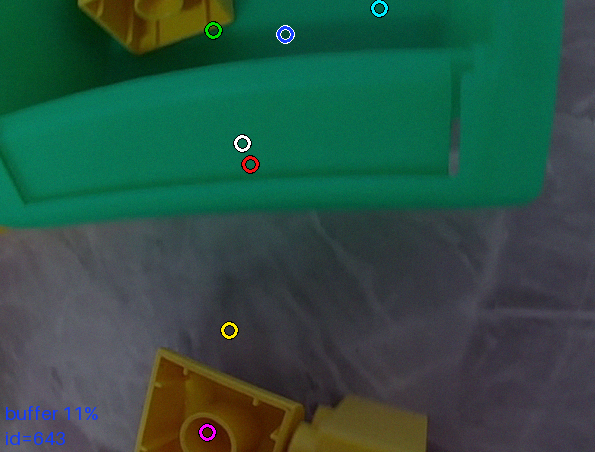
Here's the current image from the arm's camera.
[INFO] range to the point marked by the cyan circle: 11.6cm
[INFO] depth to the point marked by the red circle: 8.4cm
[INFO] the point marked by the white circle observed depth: 8.2cm
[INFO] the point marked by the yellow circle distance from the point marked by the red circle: 5.0cm
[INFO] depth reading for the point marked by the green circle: 12.7cm
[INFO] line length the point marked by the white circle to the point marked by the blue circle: 5.3cm
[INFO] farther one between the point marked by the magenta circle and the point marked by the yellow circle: The point marked by the yellow circle
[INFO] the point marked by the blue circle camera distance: 12.1cm
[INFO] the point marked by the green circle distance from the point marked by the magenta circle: 10.2cm
